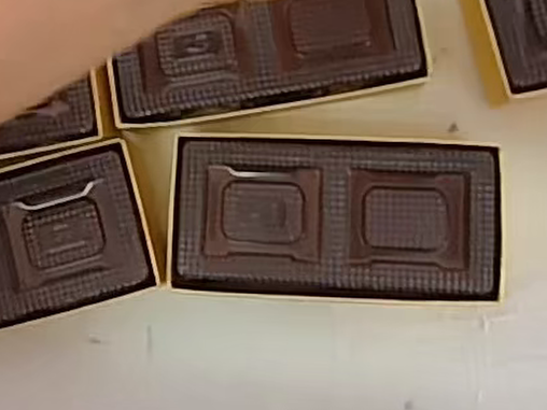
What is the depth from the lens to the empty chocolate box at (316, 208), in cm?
28.4
